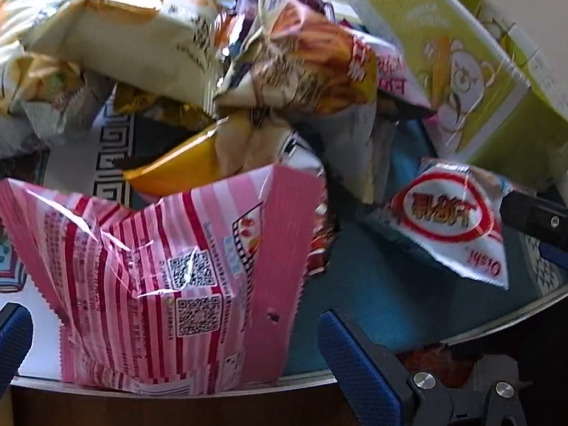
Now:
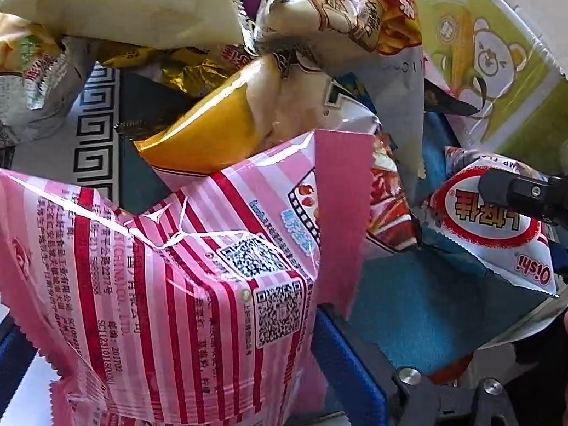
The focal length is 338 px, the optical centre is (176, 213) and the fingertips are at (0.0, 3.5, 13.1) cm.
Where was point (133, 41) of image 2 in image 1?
[133, 84]
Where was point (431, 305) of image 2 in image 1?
[390, 294]
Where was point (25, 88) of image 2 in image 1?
[53, 115]
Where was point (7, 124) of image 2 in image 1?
[41, 136]
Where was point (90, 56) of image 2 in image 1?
[108, 83]
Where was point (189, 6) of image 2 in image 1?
[170, 68]
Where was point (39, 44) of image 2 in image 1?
[64, 80]
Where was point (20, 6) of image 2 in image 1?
[46, 50]
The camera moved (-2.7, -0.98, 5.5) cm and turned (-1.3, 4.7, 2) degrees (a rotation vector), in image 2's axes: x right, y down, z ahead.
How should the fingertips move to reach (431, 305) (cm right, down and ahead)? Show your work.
Same point in image 1: (390, 294)
Lens distortion: too large to triangulate
Estimated depth ≈ 16.2 cm
Right of the camera ≈ 16.1 cm
Down from the camera ≈ 5.9 cm
From the fingertips = (right, down, depth) - fingertips = (16.1, 5.9, 16.2) - (0.0, 3.5, 13.1) = (16.1, 2.4, 3.1) cm
If I closed now, would that point be between the fingertips? no
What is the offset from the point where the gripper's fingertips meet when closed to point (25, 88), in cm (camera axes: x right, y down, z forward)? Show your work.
Same point in image 1: (53, 115)
Lens distortion: too large to triangulate
Estimated depth ≈ 12.5 cm
Right of the camera ≈ -6.3 cm
Down from the camera ≈ -5.2 cm
From the fingertips = (right, down, depth) - fingertips = (-6.3, -5.2, 12.5) - (0.0, 3.5, 13.1) = (-6.3, -8.7, -0.6) cm
If I closed now, would that point be between the fingertips? no
